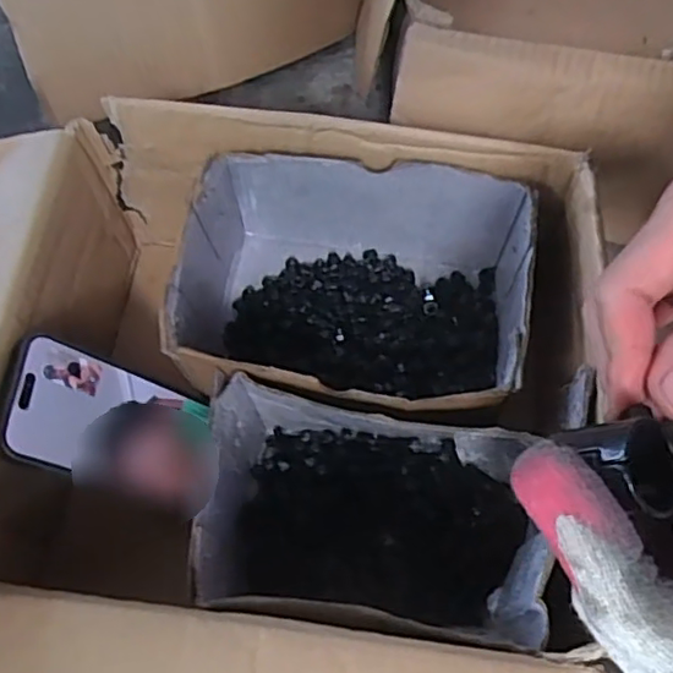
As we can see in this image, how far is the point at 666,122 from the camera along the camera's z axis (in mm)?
485

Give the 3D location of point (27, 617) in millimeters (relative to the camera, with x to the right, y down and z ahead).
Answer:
(-132, 120, 305)

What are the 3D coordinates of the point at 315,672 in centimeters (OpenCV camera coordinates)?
(-0.9, 13.9, 29.6)

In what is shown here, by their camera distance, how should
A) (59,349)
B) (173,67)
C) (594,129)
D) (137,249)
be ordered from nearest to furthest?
1. (59,349)
2. (594,129)
3. (137,249)
4. (173,67)

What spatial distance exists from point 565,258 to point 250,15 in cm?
35.0

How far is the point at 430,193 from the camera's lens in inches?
18.49

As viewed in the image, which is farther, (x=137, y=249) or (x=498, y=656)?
(x=137, y=249)

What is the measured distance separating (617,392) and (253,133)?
302 mm

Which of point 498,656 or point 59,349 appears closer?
point 498,656

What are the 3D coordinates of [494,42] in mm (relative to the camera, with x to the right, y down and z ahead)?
(107, -198, 481)

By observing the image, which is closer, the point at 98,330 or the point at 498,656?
the point at 498,656

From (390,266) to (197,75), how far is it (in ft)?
0.86

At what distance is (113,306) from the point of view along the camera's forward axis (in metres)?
0.51

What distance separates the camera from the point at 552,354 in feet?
1.48

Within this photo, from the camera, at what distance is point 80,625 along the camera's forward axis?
30.4cm

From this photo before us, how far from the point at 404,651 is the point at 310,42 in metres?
0.53

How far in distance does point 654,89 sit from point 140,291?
15.26 inches

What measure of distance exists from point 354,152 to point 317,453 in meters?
0.20

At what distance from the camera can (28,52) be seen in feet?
1.86

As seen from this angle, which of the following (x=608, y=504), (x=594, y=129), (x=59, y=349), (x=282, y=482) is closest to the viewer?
(x=608, y=504)

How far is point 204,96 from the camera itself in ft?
2.08

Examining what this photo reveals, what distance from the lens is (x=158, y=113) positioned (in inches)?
18.18

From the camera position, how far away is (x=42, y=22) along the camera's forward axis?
21.98 inches
